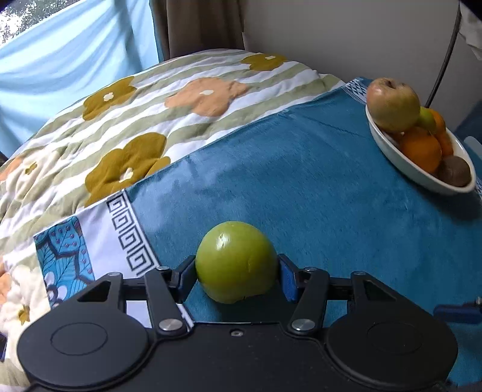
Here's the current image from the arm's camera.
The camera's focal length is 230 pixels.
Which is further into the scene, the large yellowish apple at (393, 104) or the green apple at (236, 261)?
The farther one is the large yellowish apple.
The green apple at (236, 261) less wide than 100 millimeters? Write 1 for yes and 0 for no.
1
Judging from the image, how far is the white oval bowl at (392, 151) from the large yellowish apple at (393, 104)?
I'd say 55 millimeters.
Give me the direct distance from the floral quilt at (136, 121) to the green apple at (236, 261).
roughly 693 millimeters
